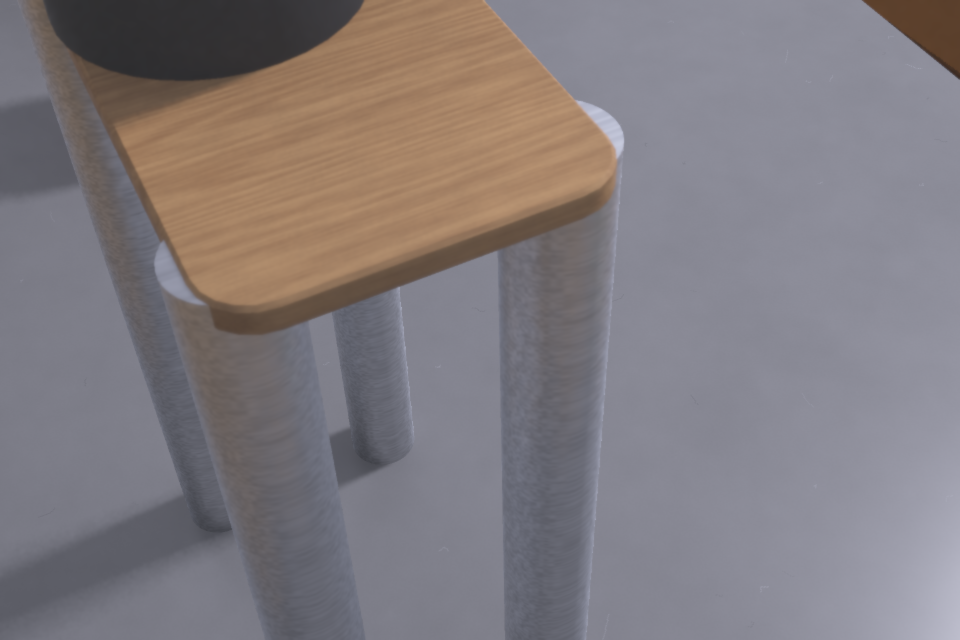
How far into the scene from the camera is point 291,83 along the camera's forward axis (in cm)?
27.5

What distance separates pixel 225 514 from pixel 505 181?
0.968ft

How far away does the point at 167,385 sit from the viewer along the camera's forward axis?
447 mm

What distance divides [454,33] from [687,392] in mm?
304

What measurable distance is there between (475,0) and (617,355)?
0.299 m

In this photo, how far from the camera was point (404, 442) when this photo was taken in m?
0.532

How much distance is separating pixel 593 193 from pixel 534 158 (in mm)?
15

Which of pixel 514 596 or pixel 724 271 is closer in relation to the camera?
pixel 514 596

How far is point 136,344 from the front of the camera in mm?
436

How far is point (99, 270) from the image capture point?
61.8 centimetres

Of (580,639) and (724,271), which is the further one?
(724,271)

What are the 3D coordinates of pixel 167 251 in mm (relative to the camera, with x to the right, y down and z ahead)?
(-59, -13, 242)

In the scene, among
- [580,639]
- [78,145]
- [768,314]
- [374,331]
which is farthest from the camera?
[768,314]

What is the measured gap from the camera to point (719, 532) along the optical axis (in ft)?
1.671

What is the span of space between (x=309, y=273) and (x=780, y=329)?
0.385 m

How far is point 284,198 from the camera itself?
9.85 inches

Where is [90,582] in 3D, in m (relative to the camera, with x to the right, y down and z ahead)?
(-0.152, 0.103, 0.500)

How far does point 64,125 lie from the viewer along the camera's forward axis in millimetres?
366

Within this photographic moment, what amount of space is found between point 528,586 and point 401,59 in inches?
6.44

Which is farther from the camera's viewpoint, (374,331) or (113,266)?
(374,331)

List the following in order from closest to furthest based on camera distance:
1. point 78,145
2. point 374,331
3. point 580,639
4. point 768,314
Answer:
point 78,145
point 580,639
point 374,331
point 768,314

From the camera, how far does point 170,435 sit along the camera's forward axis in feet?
1.545

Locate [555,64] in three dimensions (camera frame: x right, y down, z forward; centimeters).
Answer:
(4.3, -14.4, 72.2)
